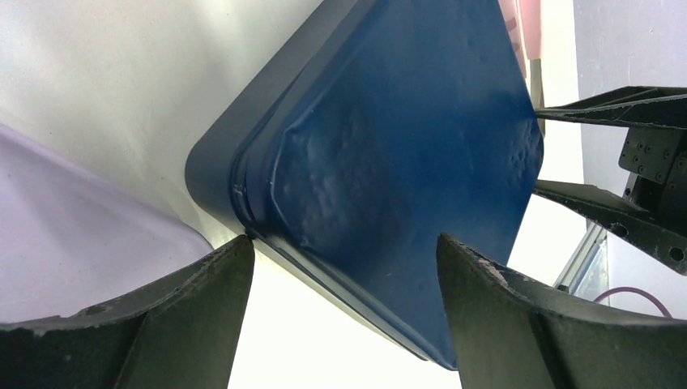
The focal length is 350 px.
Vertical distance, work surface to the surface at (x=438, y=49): 6 centimetres.
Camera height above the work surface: 17 centimetres.
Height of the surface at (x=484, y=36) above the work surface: 6 centimetres.
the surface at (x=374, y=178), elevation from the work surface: 7 centimetres.
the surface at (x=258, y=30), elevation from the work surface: 0 centimetres.
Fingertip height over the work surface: 6 centimetres.
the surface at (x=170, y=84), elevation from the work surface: 0 centimetres.
